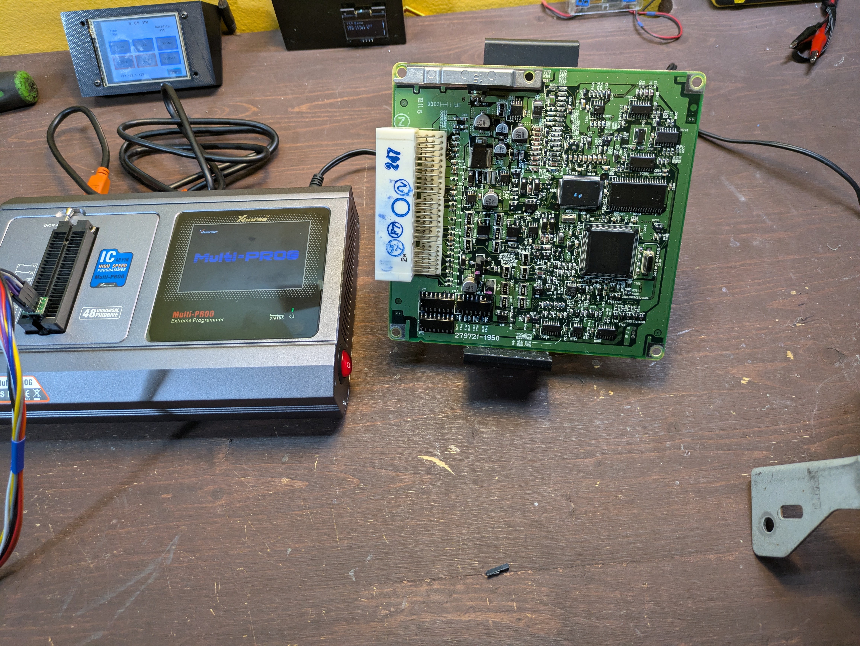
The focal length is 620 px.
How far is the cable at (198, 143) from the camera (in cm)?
46.7
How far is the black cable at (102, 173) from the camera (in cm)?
47.0
